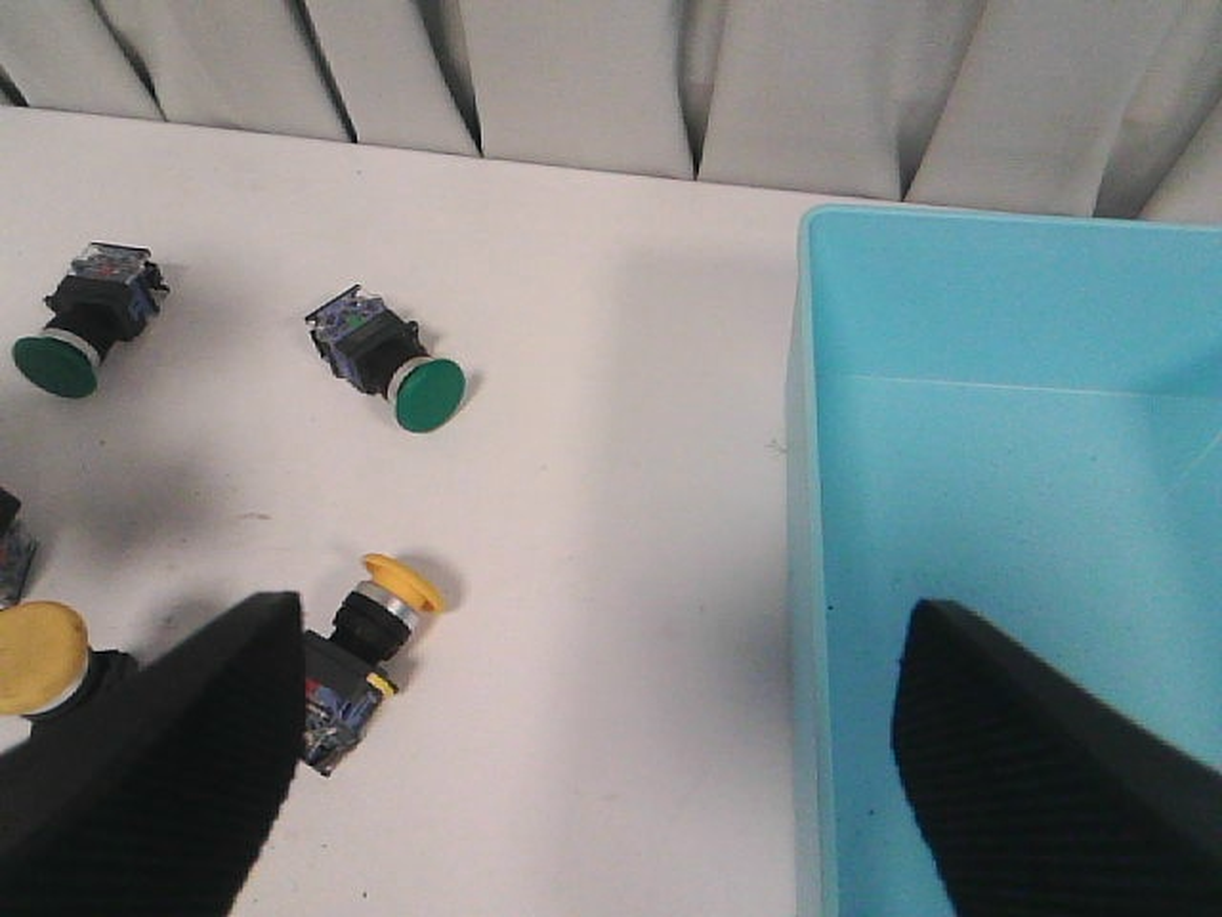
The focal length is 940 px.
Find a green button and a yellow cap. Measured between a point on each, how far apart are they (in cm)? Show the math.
Green button: pixel (52, 363), depth ≈ 44.2 cm
Yellow cap: pixel (44, 640), depth ≈ 30.4 cm
Offset across the image ≈ 12.6 cm
Depth offset = 44.2 - 30.4 = 13.8 cm
Distance = √(offset across the image² + depth offset²) = √(12.6² + 13.8²) = 18.7 cm
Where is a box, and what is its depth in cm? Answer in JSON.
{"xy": [1003, 409], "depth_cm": 44.4}
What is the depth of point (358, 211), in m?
0.529
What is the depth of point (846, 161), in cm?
50.9
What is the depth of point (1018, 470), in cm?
42.7
